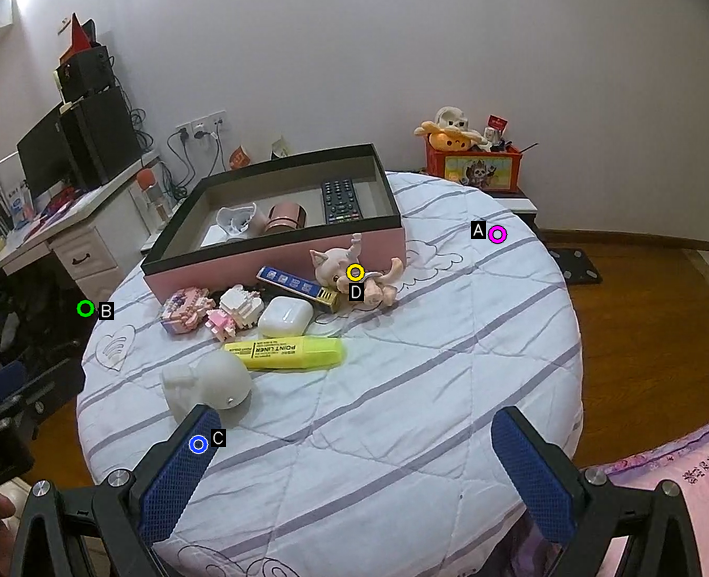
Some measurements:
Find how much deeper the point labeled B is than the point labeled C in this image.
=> ~143.9 centimeters.
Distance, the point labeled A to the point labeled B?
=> ~221.0 centimeters.
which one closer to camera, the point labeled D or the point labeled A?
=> The point labeled D.
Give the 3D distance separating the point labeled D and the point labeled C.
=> ~20.7 centimeters.
